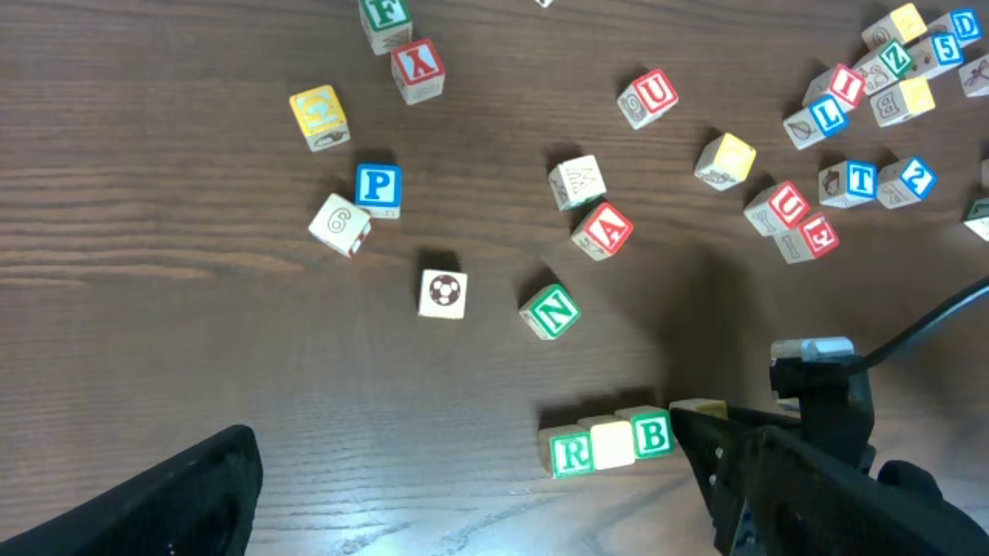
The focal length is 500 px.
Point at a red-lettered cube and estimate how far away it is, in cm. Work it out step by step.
Position in the image: (606, 229)
Edge pixels: (586, 251), (620, 213)
Apparent span = sqrt((620 - 586)**2 + (251 - 213)**2) = 51 px
Physical span ~ 3.7 cm
Distance = focal length * physical span / apparent span = 500 * 3.7 / 51 = 36.3 cm
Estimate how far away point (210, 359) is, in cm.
33.6
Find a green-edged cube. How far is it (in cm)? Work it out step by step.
Position in the image: (550, 311)
Edge pixels: (533, 328), (569, 296)
Apparent span = sqrt((569 - 533)**2 + (328 - 296)**2) = 48 px
Physical span ~ 3.4 cm
Distance = focal length * physical span / apparent span = 500 * 3.4 / 48 = 35.4 cm
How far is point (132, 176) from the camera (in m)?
0.340
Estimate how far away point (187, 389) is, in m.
0.331
